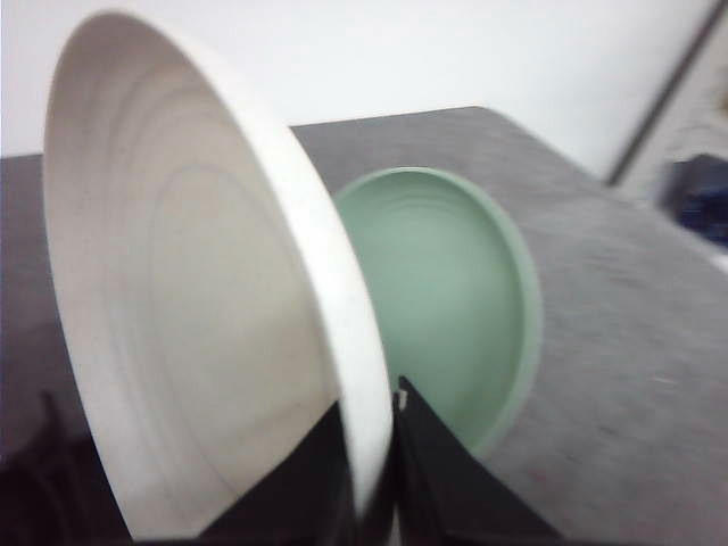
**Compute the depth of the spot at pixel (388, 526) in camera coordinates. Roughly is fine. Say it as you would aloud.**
ten centimetres

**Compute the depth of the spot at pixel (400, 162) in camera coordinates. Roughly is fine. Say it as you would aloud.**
seventy-three centimetres

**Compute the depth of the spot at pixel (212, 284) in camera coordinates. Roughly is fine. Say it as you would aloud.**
seventeen centimetres

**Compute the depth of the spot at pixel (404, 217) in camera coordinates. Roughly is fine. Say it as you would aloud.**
thirty-six centimetres

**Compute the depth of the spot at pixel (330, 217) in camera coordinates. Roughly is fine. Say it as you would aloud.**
nine centimetres

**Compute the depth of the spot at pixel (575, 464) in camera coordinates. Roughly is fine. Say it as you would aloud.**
forty-two centimetres

